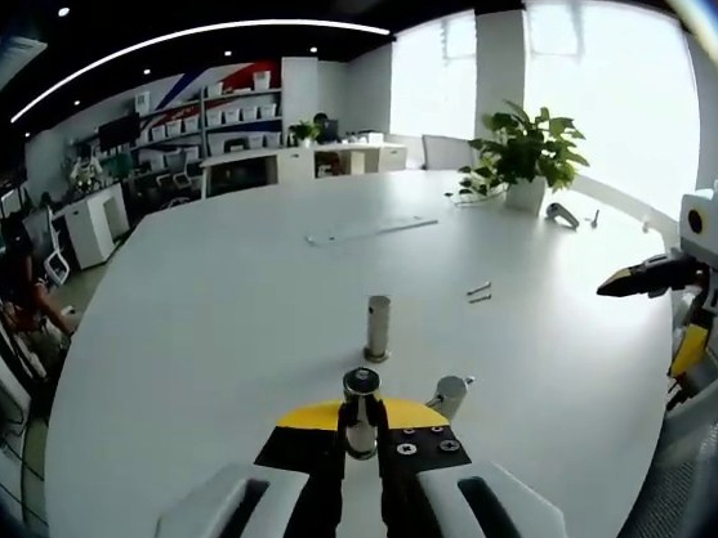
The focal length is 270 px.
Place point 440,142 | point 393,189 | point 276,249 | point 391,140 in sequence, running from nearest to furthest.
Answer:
point 276,249 → point 393,189 → point 440,142 → point 391,140

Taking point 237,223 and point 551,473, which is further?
point 237,223

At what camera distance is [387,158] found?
3102 mm

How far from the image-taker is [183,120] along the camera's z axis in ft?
12.17

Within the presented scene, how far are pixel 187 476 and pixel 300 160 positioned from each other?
293.1 centimetres

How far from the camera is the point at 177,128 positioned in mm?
3706

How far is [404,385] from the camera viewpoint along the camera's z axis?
0.23 meters

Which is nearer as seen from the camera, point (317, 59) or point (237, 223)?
point (237, 223)

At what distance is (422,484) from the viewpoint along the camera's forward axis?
50 millimetres

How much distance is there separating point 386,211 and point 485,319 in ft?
1.35

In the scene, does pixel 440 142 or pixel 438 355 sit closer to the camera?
pixel 438 355

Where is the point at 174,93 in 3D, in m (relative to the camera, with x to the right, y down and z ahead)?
(-3.490, -3.428, 3.506)

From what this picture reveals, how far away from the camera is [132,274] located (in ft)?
1.27

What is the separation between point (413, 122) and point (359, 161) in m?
1.06

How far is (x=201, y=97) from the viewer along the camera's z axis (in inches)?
142.82

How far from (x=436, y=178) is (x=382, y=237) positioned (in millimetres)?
757

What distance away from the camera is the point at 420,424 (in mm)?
81

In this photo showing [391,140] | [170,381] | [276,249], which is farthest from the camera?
[391,140]

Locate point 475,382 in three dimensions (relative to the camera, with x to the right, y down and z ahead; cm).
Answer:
(10.9, 10.6, 22.4)

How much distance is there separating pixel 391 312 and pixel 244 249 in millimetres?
302

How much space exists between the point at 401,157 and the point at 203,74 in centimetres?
427.9

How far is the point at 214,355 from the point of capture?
247 millimetres

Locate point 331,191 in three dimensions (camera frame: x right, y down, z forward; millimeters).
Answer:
(-86, -250, 849)
